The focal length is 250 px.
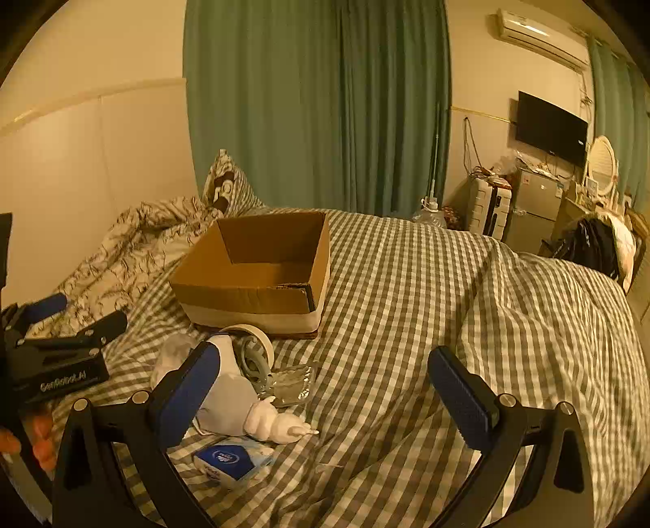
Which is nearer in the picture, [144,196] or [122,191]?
[122,191]

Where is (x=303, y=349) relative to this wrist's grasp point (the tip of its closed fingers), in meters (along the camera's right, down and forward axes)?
(-0.032, 0.075, 0.223)

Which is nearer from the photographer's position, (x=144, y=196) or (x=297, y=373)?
(x=297, y=373)

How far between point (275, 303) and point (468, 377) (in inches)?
10.26

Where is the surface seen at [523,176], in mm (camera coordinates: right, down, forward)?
(1378, -662, 1229)

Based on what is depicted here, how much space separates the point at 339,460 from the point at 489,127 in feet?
7.453

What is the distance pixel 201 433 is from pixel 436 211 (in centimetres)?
167.8

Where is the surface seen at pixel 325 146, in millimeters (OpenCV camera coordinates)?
(4, -966, 1765)

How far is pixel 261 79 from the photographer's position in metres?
0.951

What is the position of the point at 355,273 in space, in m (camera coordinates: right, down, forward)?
(0.057, 0.003, 0.470)

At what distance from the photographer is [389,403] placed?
0.861ft

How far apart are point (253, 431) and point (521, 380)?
310 mm

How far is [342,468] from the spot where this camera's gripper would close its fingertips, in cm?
17.4

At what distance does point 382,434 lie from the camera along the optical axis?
22.0 centimetres

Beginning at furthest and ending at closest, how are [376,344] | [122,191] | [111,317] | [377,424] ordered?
[122,191] → [376,344] → [377,424] → [111,317]

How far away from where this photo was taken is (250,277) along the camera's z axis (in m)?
0.479

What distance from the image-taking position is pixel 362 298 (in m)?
0.417

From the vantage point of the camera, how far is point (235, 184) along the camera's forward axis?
624mm

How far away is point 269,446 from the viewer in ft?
0.754

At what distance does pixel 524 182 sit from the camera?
1246 millimetres

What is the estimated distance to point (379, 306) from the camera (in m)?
0.400

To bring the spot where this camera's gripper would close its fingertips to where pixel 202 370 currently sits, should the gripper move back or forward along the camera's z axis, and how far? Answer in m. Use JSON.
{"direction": "back", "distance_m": 0.042}

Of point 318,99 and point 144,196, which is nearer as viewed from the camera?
point 144,196

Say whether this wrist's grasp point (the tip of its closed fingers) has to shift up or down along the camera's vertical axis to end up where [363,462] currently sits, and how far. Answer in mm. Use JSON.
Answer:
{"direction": "down", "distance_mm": 155}

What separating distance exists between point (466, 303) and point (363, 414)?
264 mm

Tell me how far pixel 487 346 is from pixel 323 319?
0.249 meters

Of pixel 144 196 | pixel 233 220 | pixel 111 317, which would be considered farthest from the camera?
pixel 144 196
